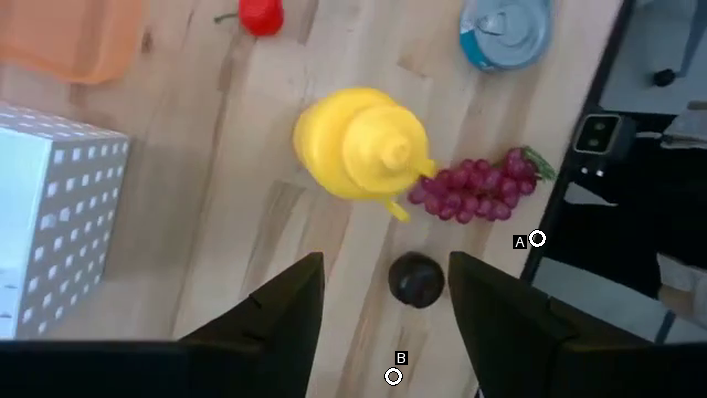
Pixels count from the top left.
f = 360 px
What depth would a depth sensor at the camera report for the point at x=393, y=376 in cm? Looking through the camera, the point at x=393, y=376 is about 42.5 cm away.
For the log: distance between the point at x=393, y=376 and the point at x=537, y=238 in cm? Straight-line distance, the point at x=393, y=376 to the point at x=537, y=238: 24.0 cm.
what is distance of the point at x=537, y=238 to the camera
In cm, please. From the viewpoint of this photo, the point at x=537, y=238 is 43.3 cm away.
